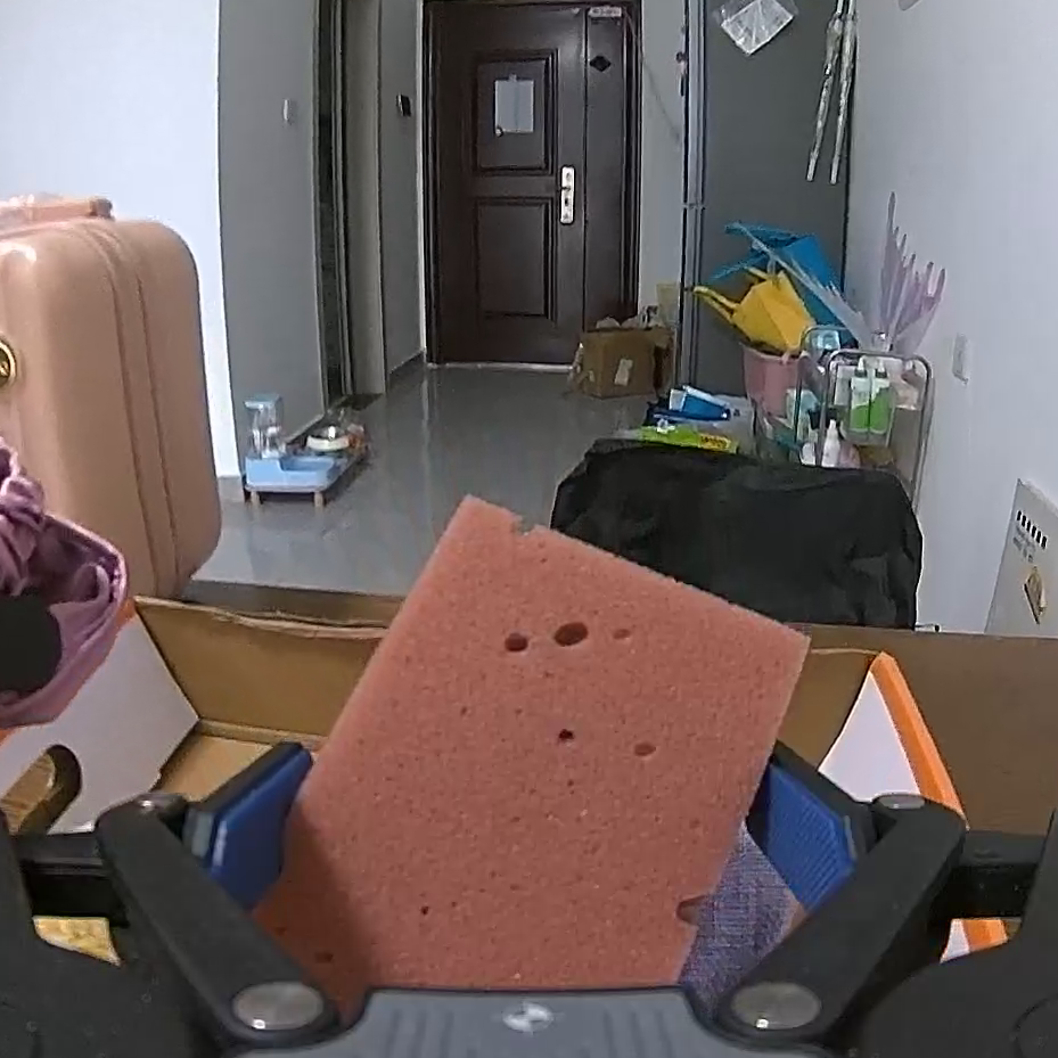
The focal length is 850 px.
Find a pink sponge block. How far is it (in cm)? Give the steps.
Location: (531, 787)
Edges: (336, 723), (717, 880)
Size in pixels = √((717 - 336)² + (880 - 723)²) = 412 px
True size ≈ 6.2 cm
Distance = focal length × true size / size in pixels = 850 × 6.2 / 412 = 12.8 cm
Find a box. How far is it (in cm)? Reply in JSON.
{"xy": [620, 360], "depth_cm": 401.6}
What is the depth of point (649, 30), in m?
3.718
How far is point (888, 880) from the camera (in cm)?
7.5
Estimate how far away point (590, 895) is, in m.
0.116
